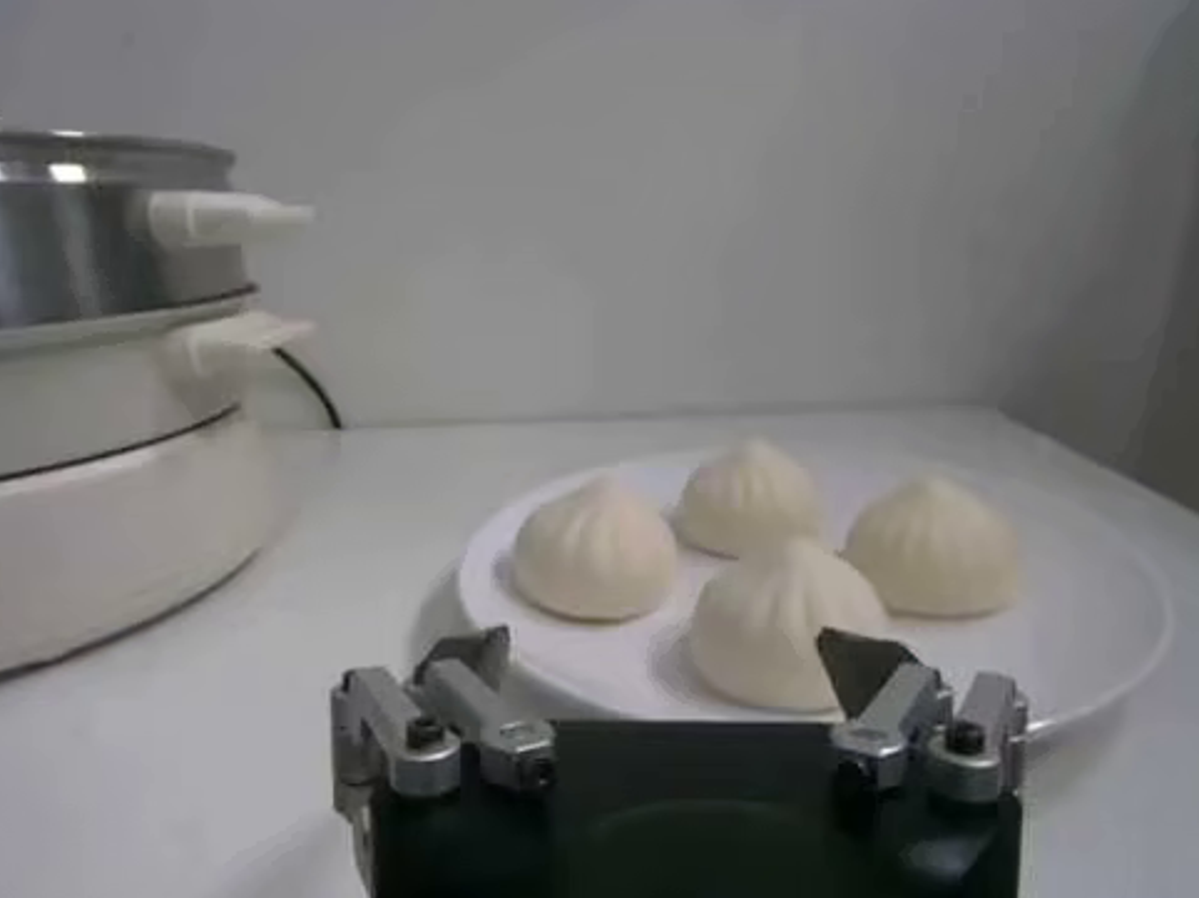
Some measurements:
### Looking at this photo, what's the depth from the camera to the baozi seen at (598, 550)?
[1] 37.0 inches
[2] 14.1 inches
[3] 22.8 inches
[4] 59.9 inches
2

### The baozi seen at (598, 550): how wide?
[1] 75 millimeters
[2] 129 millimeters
1

